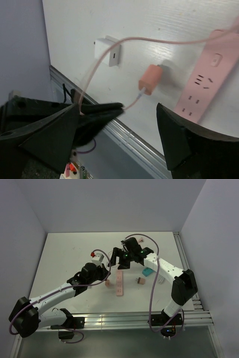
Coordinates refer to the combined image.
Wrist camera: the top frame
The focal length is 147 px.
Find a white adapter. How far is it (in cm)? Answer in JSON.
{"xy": [108, 55], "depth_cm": 34.2}
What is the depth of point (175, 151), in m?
0.09
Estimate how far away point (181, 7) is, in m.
0.23
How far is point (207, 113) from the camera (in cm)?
25.9
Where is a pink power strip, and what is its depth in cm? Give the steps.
Pixel: (203, 89)
Edges: (195, 66), (222, 82)
Span in the image = √((222 - 195)² + (82 - 66)²) = 31 px
Actual span ≈ 4.3 cm
Distance from the camera = focal length × actual span / span in the image = 147 × 4.3 / 31 = 20.4 cm
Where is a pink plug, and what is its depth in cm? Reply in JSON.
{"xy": [150, 84], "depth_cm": 25.5}
